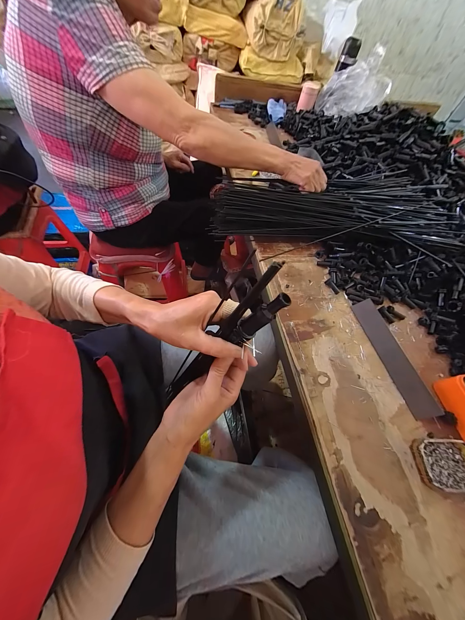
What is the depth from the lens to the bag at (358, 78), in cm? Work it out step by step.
Opposite edges: (314, 105), (383, 58)
Physical span across the view ≈ 32.2 cm
Span in pixels = √((383 − 314)² + (105 − 58)²) = 83 px
Focal length ≈ 220 px
Distance from the camera = focal length × physical span / span in pixels = 220 × 32.2 / 83 = 85.3 cm
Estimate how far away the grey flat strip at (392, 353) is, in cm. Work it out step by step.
Opposite edges: (356, 303), (431, 418)
Physical span across the view ≈ 25.2 cm
Span in pixels = √((431 − 356)² + (418 − 303)²) = 137 px
Distance from the camera = focal length × physical span / span in pixels = 220 × 25.2 / 137 = 40.5 cm
